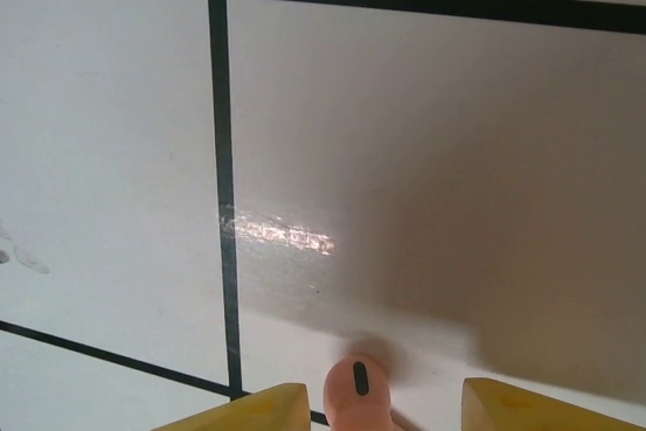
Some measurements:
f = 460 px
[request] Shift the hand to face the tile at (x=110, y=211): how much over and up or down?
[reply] Translate 0.067 m left and 0.027 m up.
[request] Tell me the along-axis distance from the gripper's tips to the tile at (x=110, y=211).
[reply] 0.035 m.
